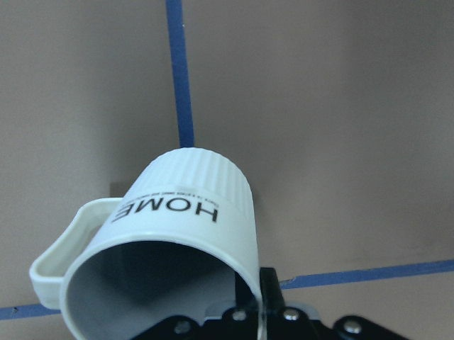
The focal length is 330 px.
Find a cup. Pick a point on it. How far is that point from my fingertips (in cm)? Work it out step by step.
Where the fingertips would meet: at (254, 288), depth ≈ 16.0 cm
Cup: at (101, 285), depth ≈ 16.3 cm
Ahead = object depth - fingertip depth = 16.3 - 16.0 = 0.3 cm
Right of the fingertips ≈ -7.6 cm
Down from the fingertips ≈ -0.1 cm
Total distance = √(ahead² + right² + down²) = √(0.3² + (-7.6)² + (-0.1)²) = 7.6 cm
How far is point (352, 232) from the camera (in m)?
0.243
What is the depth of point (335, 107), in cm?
22.4
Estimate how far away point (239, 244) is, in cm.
14.0
